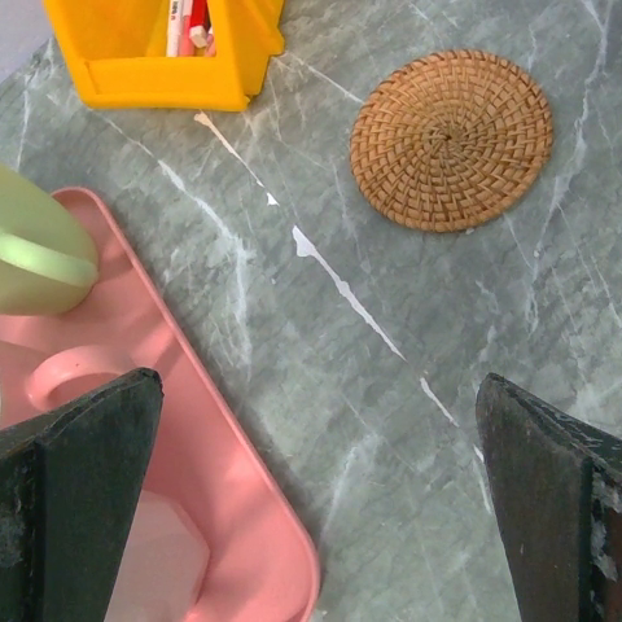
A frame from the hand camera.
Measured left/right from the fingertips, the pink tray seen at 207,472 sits 6.3 centimetres left.
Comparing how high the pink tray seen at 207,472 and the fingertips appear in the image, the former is lower.
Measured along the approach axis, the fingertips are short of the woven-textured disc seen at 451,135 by 18.3 centimetres.
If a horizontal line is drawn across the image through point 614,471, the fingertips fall above it.
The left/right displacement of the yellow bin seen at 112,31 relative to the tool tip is 14.2 centimetres left.
